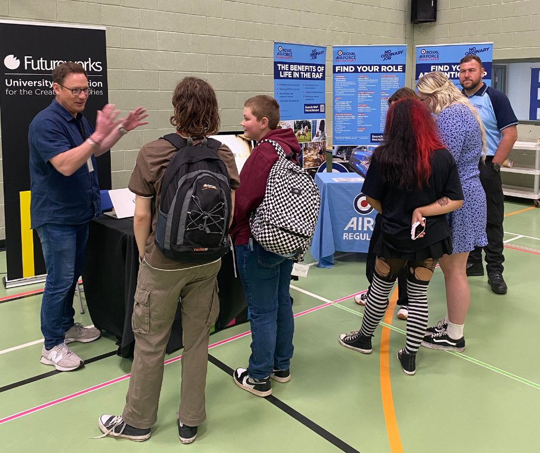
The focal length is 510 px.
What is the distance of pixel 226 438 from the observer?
6.93 feet

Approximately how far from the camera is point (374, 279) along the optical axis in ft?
8.64

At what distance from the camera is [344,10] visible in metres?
6.93

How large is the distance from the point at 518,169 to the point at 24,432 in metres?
6.56

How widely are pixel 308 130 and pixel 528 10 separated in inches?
144

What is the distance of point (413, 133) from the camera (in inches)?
89.9

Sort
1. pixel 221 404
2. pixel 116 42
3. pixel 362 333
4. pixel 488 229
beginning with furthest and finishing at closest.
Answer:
1. pixel 116 42
2. pixel 488 229
3. pixel 362 333
4. pixel 221 404

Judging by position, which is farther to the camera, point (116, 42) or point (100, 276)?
point (116, 42)

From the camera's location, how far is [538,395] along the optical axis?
7.97 ft

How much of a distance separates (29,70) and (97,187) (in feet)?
4.90

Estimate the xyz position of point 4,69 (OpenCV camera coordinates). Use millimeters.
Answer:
(-1862, -1100, 3594)

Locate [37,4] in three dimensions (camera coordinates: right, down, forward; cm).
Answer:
(-203, -193, 446)

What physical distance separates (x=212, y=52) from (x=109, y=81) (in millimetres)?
1255

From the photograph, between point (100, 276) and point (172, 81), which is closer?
point (100, 276)

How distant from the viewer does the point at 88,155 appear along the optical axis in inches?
92.2

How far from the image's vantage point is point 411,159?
228cm

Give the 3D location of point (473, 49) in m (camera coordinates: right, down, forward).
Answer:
(2.24, -1.95, 5.64)

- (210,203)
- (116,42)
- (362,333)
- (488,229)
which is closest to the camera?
(210,203)

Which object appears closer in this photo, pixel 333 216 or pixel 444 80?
pixel 444 80

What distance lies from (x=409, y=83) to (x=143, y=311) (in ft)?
24.4

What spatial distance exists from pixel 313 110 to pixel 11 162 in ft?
10.4

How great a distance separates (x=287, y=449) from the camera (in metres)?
2.04

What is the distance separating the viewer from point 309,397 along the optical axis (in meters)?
2.42
